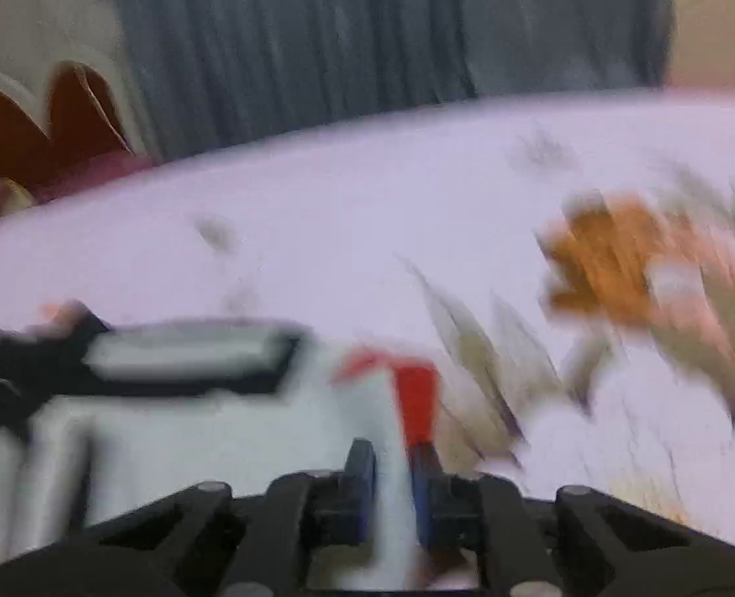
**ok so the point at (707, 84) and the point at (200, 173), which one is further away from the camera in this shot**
point at (707, 84)

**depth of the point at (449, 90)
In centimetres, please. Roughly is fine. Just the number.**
131

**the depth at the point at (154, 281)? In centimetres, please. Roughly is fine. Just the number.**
29

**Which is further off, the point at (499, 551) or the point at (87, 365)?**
point at (87, 365)

